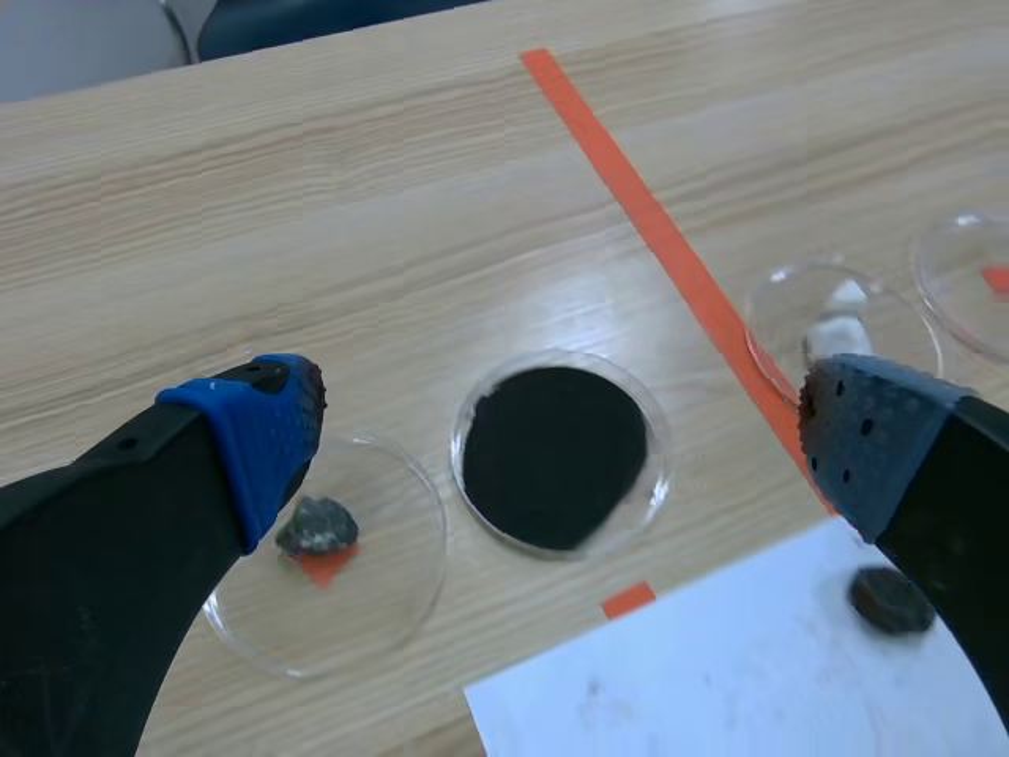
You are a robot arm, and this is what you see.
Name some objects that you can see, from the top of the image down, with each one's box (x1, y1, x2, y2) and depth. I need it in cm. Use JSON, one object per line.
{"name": "orange tape strip", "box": [520, 49, 812, 486], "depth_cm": 30.1}
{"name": "clear petri dish", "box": [913, 211, 1009, 360], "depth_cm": 32.0}
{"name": "clear petri dish", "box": [744, 259, 944, 405], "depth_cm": 30.1}
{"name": "white stone", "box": [806, 315, 873, 363], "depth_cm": 27.7}
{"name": "clear petri dish", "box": [449, 349, 673, 560], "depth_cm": 25.3}
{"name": "black powder", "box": [462, 367, 648, 550], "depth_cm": 26.1}
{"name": "clear petri dish", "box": [203, 432, 446, 678], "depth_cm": 22.9}
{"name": "dark gray rock", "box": [274, 497, 359, 557], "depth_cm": 22.7}
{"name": "white paper sheet", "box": [467, 519, 1009, 757], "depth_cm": 22.4}
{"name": "orange tape strip", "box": [601, 582, 656, 620], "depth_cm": 23.5}

